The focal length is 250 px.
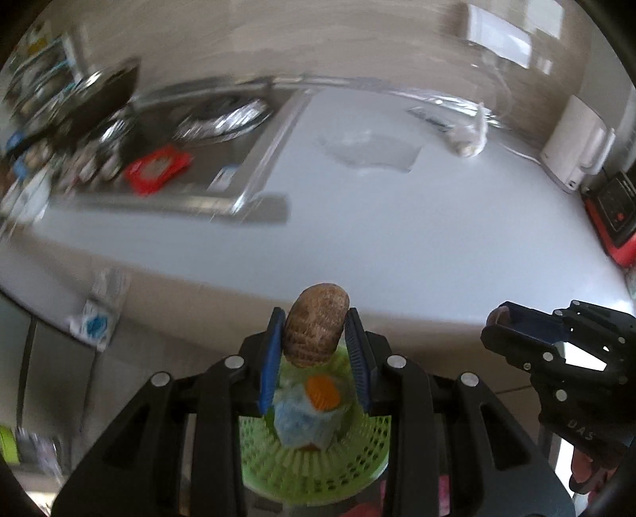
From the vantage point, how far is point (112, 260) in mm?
236

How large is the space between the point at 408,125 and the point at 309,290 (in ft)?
1.453

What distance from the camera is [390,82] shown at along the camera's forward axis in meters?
0.488

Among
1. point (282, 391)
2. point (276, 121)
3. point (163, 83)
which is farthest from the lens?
point (163, 83)

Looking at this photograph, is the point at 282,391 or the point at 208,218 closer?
the point at 208,218

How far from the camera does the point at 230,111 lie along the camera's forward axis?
0.355m

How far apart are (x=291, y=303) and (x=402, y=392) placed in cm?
15.9

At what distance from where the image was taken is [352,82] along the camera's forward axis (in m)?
0.504

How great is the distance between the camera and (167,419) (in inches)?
1.97

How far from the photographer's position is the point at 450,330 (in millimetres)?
210

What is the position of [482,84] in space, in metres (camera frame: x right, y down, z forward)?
(0.445, -0.458, 0.400)

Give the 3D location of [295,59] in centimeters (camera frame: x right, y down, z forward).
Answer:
(-4.6, -51.4, 47.4)

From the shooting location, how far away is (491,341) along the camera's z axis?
0.375ft

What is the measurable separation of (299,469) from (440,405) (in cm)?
43.4

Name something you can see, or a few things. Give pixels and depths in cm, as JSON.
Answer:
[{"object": "green basket", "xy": [357, 457], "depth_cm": 31.3}, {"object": "brown ribbed shell", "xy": [316, 327], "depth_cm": 10.1}]

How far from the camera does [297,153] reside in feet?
1.090

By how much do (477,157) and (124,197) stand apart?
61.8 centimetres

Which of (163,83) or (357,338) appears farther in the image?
(163,83)
